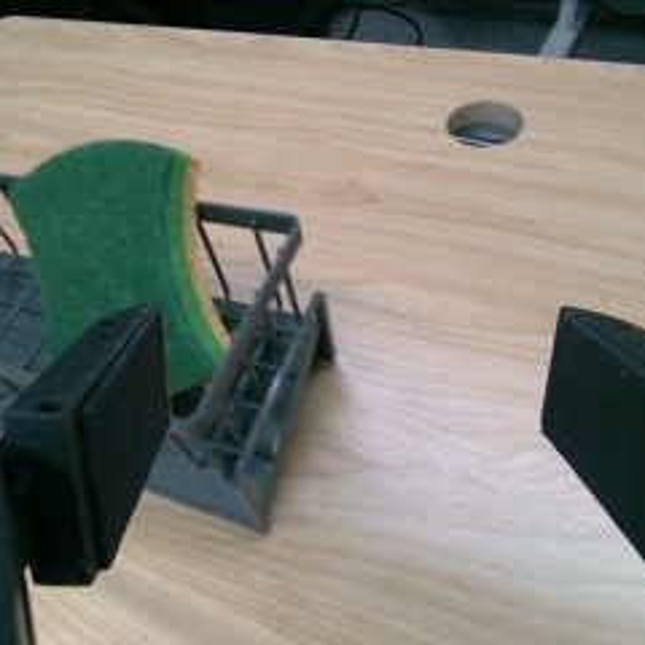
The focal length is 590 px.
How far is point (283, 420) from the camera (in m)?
0.25
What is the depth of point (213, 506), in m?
0.25
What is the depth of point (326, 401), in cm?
28.9
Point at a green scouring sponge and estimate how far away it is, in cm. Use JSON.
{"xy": [106, 200], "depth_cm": 21.6}
